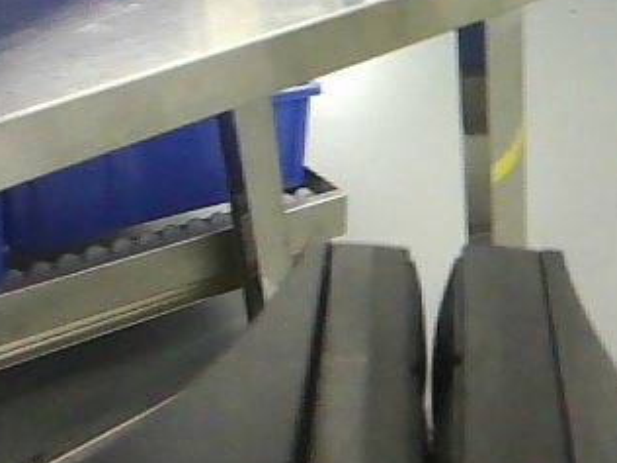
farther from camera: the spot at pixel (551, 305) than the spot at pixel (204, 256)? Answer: no
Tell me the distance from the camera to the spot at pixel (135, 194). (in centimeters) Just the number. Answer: 128.0
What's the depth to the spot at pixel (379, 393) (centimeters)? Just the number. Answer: 9.3
